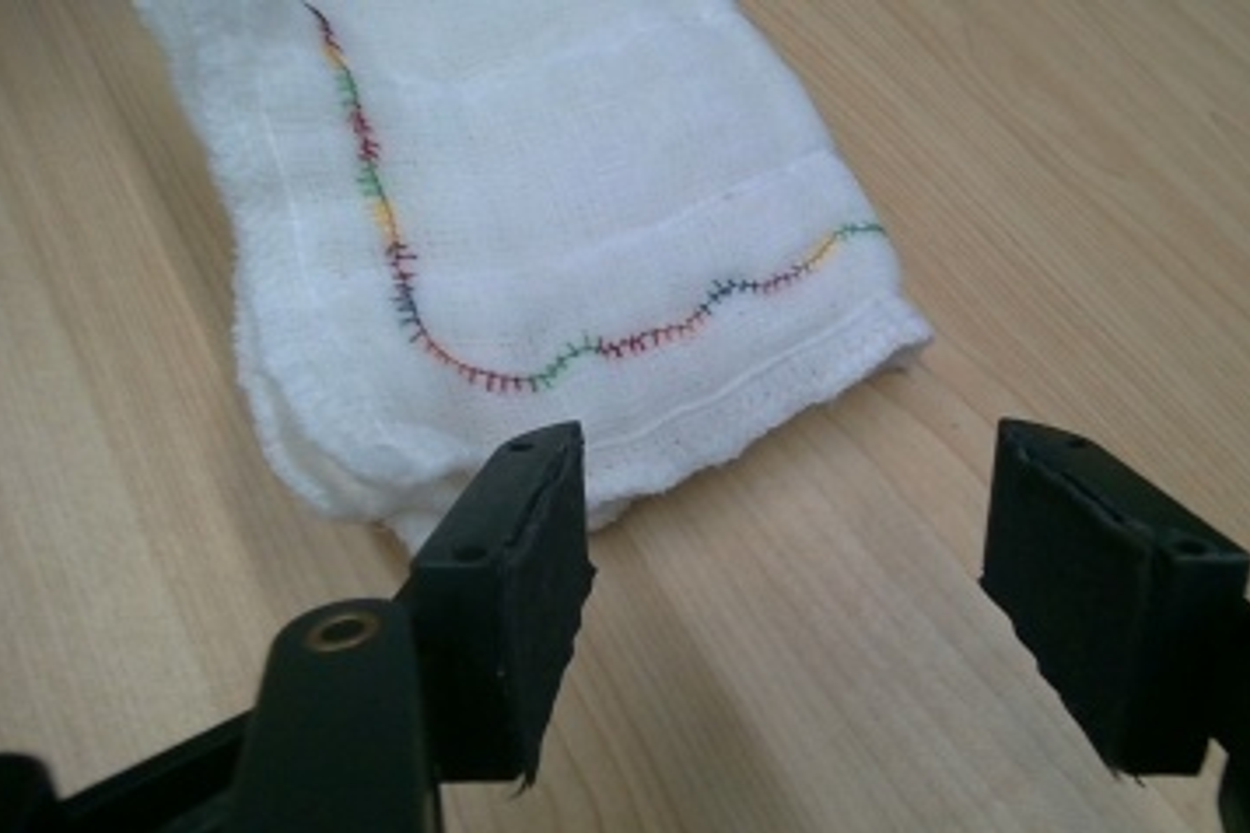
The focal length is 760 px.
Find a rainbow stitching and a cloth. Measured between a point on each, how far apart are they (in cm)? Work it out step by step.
Rainbow stitching: at (607, 348), depth ≈ 15.5 cm
Cloth: at (561, 236), depth ≈ 16.0 cm
Gap across the image ≈ 2.6 cm
Depth gap = 16.0 − 15.5 = 0.5 cm
Total distance = √(gap across the image² + depth gap²) = √(2.6² + 0.5²) = 2.6 cm
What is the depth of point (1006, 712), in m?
0.154
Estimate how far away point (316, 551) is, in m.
0.143
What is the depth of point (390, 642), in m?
0.065
